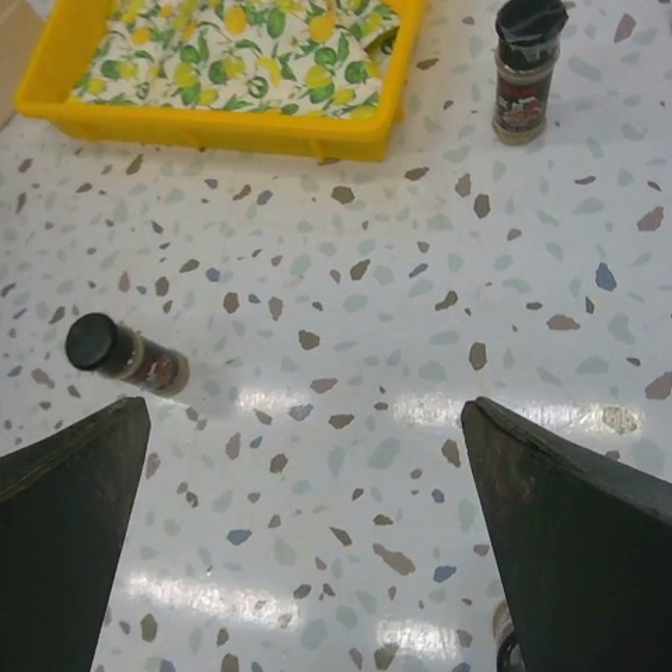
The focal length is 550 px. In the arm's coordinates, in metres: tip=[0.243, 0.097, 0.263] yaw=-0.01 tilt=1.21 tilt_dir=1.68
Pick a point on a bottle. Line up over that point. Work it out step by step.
Bottle: pixel (102, 346)
Going straight down, the gripper lands at: (414, 478)
Offset right in the image ≈ -0.184 m
Offset up in the image ≈ 0.080 m
Image right, in the arm's axes = (cos(yaw), sin(yaw)) = (cos(-0.01), sin(-0.01)) = (1.000, -0.010)
Image up, in the arm's axes = (-sin(yaw), cos(yaw)) = (0.010, 1.000)
Move = offset right × image right + offset up × image up = -0.184 × (1.000, -0.010) + 0.080 × (0.010, 1.000) = (-0.183, 0.082) m
New position = tip + move = (0.243, 0.097) + (-0.183, 0.082) = (0.060, 0.179) m
Length of the move = √((-0.183)² + 0.082²) = 0.201 m
Lined up before moving (within 0.02 m)? 0.201 ≥ 0.02, so no
